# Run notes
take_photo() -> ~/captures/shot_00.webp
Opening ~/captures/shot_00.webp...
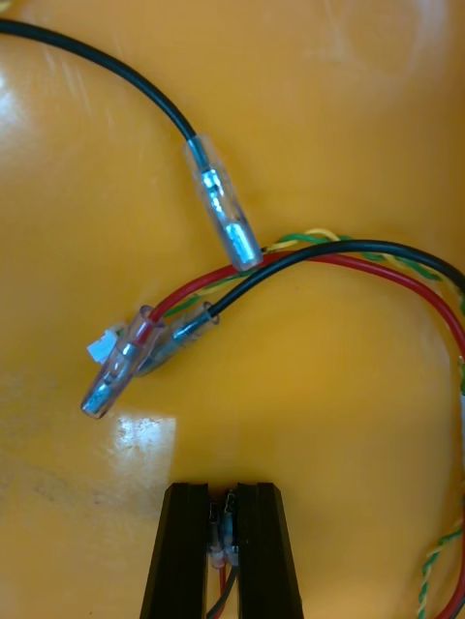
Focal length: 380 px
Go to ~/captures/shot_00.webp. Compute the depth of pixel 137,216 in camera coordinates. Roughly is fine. The depth is 3 inches.
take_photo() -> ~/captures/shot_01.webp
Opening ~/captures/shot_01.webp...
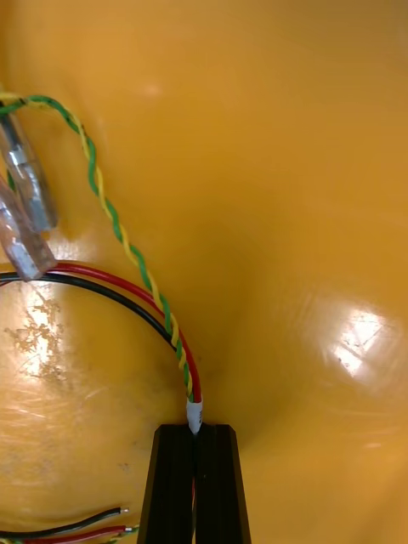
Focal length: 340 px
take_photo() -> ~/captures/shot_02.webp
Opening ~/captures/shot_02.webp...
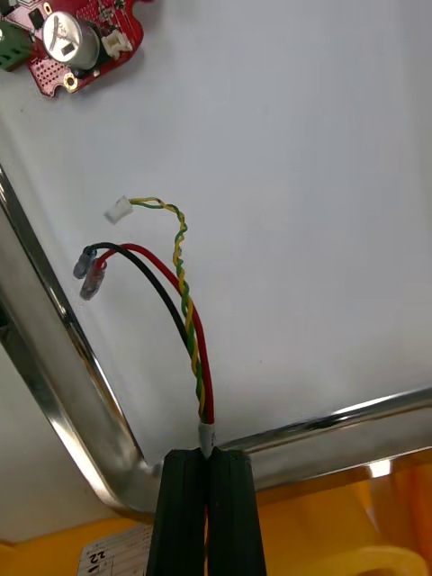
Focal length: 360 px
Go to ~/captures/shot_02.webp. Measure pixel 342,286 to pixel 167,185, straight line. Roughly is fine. About 4 inches apart.
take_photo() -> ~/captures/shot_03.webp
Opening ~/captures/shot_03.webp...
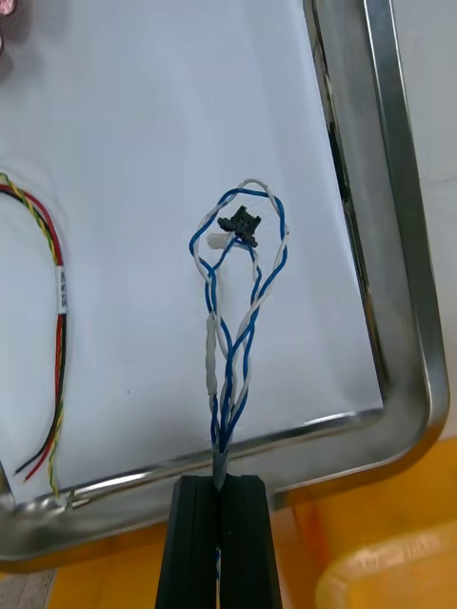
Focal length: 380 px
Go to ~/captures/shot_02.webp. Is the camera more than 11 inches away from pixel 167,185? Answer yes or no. no
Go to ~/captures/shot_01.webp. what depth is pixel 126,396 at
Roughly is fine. Roughly 4 inches.
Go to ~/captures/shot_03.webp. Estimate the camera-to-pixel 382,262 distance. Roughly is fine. 7 inches, roughly.
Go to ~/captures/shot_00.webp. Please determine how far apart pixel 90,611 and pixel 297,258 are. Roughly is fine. Looks like 5 inches.
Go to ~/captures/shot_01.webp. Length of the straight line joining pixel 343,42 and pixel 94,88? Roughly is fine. Roughly 2 inches.
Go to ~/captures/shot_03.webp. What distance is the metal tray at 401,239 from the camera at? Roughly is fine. Approximately 6 inches.
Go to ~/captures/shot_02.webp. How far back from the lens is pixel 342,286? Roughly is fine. It's 7 inches away.
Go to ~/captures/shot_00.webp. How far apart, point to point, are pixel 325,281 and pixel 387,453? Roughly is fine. About 2 inches.
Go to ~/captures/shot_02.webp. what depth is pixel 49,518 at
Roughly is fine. About 10 inches.
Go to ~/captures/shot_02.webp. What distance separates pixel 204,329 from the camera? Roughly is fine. 8 inches, roughly.
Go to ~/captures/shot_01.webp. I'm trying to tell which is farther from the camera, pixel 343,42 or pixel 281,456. Pixel 281,456 is the more distant one.
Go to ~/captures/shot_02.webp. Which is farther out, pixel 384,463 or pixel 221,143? I'd go with pixel 384,463.
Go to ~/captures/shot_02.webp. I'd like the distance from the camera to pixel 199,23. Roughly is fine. 6 inches.
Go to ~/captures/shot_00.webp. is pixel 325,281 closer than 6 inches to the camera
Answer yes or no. yes
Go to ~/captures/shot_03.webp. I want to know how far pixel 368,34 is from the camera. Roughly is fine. 6 inches or so.
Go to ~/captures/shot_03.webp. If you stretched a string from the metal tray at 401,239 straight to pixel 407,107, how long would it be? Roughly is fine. Around 2 inches, point to point.
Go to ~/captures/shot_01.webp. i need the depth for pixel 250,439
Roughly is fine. Around 4 inches.
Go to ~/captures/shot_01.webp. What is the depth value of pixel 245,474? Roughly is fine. 4 inches from the camera.
